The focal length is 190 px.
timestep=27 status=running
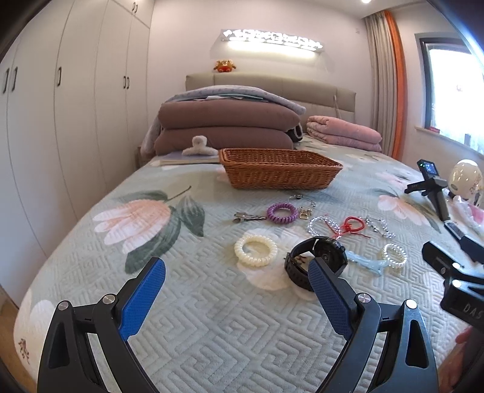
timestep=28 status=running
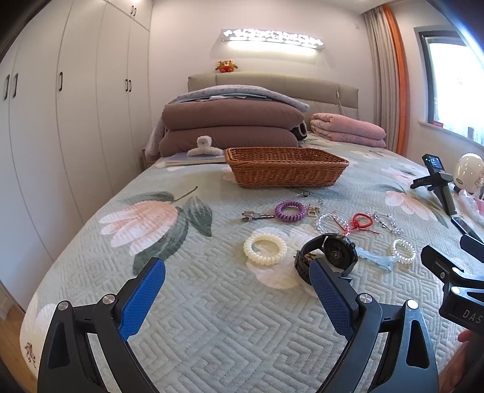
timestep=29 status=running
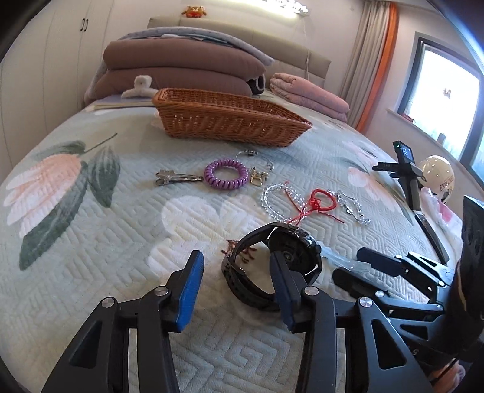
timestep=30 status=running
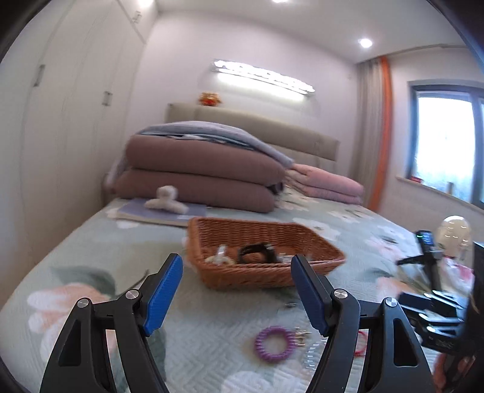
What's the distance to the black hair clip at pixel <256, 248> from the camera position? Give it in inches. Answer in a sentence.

The depth of the black hair clip at pixel <256, 248> is 13.1 inches.

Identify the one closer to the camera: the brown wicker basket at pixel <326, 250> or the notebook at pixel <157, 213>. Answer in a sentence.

Of the brown wicker basket at pixel <326, 250> and the notebook at pixel <157, 213>, the shallower in depth is the brown wicker basket.

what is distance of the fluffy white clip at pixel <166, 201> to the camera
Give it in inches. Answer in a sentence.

The fluffy white clip at pixel <166, 201> has a depth from the camera of 20.2 inches.

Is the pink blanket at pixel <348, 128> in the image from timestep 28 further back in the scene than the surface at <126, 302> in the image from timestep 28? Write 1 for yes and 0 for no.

1

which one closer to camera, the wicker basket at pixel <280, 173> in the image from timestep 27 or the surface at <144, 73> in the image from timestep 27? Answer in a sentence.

Of the wicker basket at pixel <280, 173> in the image from timestep 27 and the surface at <144, 73> in the image from timestep 27, the camera is closer to the wicker basket at pixel <280, 173> in the image from timestep 27.

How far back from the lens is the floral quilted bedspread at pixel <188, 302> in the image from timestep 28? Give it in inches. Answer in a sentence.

The camera's distance to the floral quilted bedspread at pixel <188, 302> in the image from timestep 28 comes out to 6.4 inches.

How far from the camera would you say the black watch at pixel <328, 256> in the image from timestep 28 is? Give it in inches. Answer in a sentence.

Along the camera's viewing axis, the black watch at pixel <328, 256> in the image from timestep 28 is 8.0 inches out.

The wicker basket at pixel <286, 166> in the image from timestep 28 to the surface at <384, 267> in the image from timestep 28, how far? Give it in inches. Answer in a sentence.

Taking depth into account, the wicker basket at pixel <286, 166> in the image from timestep 28 and the surface at <384, 267> in the image from timestep 28 are 10.0 inches apart.

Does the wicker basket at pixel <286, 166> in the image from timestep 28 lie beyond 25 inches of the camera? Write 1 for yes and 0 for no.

0

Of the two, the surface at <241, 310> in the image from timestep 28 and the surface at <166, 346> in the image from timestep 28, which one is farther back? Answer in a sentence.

Between the surface at <241, 310> in the image from timestep 28 and the surface at <166, 346> in the image from timestep 28, the object deeper in the scene is the surface at <241, 310> in the image from timestep 28.

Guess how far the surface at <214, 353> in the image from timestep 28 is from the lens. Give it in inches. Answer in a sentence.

The surface at <214, 353> in the image from timestep 28 has a depth from the camera of 4.6 inches.

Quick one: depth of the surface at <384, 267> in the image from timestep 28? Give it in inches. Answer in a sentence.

The range from the camera to the surface at <384, 267> in the image from timestep 28 is 7.1 inches.

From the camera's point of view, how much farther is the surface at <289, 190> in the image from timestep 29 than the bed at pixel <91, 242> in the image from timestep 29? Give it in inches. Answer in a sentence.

The depth of the surface at <289, 190> in the image from timestep 29 exceeds that of the bed at pixel <91, 242> in the image from timestep 29 by 4.6 inches.

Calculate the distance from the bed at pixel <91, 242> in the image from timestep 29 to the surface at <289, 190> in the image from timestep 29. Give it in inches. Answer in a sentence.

The bed at pixel <91, 242> in the image from timestep 29 and the surface at <289, 190> in the image from timestep 29 are 8.9 inches apart.

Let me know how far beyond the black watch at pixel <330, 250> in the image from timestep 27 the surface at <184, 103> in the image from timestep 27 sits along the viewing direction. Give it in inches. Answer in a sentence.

Taking the black watch at pixel <330, 250> in the image from timestep 27 as the reference, the surface at <184, 103> in the image from timestep 27 is farther away by 19.5 inches.

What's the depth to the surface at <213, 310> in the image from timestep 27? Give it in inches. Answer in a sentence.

The surface at <213, 310> in the image from timestep 27 has a depth from the camera of 6.2 inches.

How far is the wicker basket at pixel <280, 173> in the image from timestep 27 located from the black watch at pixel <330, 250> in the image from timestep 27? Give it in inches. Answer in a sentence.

Going straight from the wicker basket at pixel <280, 173> in the image from timestep 27 to the black watch at pixel <330, 250> in the image from timestep 27 covers 8.7 inches.

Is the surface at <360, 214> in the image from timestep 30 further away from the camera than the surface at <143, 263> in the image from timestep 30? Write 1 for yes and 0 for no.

1

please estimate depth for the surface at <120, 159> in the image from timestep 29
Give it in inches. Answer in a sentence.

Looking through the camera, the surface at <120, 159> in the image from timestep 29 is about 8.2 inches away.

